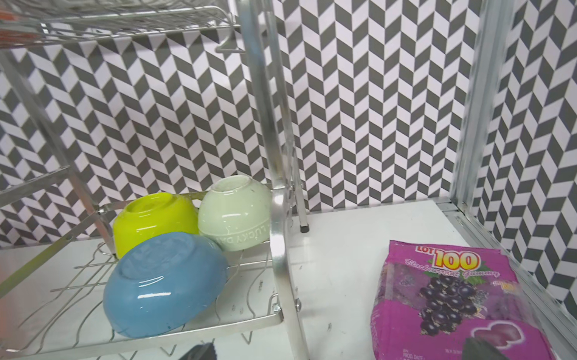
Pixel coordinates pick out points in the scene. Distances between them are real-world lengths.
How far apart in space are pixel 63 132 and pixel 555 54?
2.347ft

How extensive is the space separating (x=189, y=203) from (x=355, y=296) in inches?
9.74

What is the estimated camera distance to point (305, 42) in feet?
1.308

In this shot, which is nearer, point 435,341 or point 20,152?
point 435,341

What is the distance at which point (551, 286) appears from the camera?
11.77 inches

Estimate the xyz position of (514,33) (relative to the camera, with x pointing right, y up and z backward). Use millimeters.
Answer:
(328, 198, -355)

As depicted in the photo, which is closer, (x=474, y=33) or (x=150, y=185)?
(x=474, y=33)

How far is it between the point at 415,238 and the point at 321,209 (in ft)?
0.602

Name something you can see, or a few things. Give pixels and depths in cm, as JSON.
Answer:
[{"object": "purple candy bag", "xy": [446, 322], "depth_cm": 19.1}]

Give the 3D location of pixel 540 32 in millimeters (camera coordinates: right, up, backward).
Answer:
(324, 177, -312)

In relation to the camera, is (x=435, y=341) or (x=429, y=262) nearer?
(x=435, y=341)

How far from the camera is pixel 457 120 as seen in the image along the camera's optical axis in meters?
0.436

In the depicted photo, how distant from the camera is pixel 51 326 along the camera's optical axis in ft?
1.051

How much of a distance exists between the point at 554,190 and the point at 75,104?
702 millimetres

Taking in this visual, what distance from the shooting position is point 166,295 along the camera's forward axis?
0.222m

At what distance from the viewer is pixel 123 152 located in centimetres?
47.1

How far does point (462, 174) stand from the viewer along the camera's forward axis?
1.472 feet

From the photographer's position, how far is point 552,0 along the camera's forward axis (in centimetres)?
29.3
